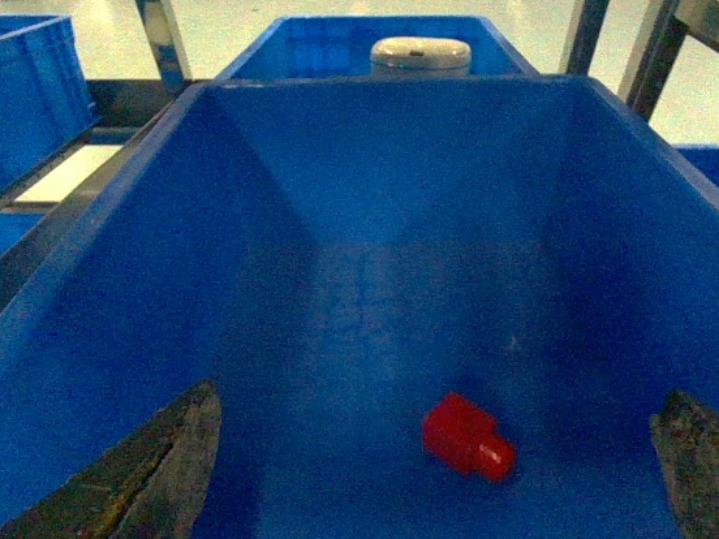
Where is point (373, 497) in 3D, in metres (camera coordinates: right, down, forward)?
(0.009, 0.147, 0.328)

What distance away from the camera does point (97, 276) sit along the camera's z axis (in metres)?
0.270

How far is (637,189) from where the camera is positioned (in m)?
0.351

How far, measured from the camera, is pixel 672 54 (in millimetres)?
770

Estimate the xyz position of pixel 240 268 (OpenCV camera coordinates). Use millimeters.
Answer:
(-114, 0, 512)

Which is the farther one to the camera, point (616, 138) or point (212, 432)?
point (616, 138)

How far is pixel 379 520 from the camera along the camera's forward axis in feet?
1.037

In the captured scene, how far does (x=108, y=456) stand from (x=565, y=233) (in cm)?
47.3

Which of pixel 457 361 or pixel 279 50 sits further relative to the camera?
pixel 279 50

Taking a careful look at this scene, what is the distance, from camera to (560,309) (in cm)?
46.3

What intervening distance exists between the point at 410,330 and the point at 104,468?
1.267ft

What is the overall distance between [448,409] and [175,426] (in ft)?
0.910

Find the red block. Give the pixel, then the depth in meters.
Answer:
(469, 436), 0.321 meters

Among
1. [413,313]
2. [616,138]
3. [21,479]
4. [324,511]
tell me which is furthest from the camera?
[413,313]

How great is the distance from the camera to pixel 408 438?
0.362 metres

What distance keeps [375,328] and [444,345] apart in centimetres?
6.2

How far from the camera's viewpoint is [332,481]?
1.117 feet

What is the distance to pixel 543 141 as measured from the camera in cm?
48.6
